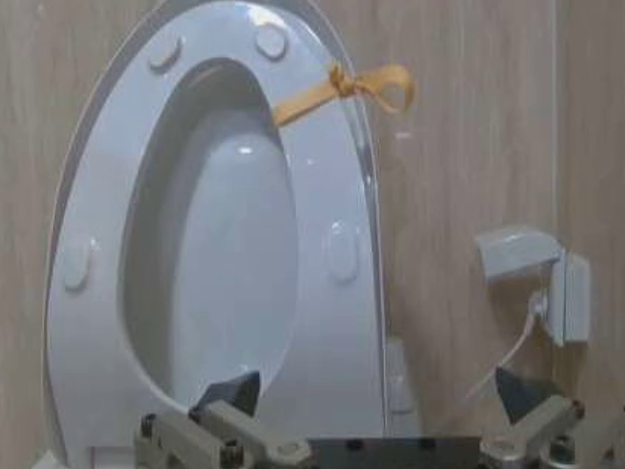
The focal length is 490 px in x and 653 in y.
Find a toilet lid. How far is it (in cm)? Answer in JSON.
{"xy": [213, 242], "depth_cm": 60.8}
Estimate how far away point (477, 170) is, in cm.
85.8
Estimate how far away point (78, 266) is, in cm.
53.6
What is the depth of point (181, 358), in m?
0.588
